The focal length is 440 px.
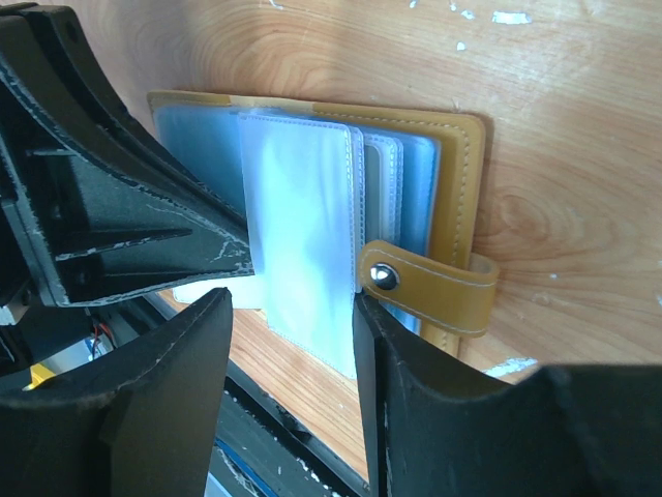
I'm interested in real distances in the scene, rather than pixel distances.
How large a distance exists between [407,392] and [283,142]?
100 mm

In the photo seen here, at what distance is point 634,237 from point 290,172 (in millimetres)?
99

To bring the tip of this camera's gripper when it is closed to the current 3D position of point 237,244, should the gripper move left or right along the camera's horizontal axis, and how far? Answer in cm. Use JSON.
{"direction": "left", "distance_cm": 2.4}

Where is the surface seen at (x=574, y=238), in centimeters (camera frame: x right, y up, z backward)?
(6.4, 0.3, -11.9)

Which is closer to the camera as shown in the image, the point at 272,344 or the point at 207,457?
the point at 207,457

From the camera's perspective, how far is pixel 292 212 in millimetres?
156

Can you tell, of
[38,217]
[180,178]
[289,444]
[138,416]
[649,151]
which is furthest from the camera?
[289,444]

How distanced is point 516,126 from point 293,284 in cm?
9.4

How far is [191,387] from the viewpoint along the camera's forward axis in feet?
0.329

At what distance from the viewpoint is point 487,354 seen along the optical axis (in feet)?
0.492

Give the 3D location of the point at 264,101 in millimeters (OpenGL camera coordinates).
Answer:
(-25, 55, -166)

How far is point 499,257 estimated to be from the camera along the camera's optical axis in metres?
0.133

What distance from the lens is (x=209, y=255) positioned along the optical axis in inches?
6.99

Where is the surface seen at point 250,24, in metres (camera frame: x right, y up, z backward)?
(-0.029, 0.081, -0.159)

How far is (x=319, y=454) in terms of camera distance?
0.856 feet

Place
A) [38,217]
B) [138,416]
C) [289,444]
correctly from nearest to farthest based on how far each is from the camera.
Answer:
[138,416]
[38,217]
[289,444]

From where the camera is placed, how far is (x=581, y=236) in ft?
0.387

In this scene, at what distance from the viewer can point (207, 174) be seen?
0.190 metres

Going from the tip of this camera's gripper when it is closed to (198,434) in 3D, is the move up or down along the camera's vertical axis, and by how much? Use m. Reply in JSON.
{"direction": "down", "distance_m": 0.027}

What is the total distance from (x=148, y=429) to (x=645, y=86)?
0.121 meters

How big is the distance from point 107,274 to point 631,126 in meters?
0.179

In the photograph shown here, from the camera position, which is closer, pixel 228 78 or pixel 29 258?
pixel 29 258

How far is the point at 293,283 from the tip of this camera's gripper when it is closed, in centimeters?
2.2

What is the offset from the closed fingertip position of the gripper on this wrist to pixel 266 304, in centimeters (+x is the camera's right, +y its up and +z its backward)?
(-1.3, -0.6, -3.6)

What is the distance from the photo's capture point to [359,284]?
14.9cm

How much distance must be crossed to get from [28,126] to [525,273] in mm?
159

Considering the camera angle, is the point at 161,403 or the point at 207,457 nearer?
the point at 161,403
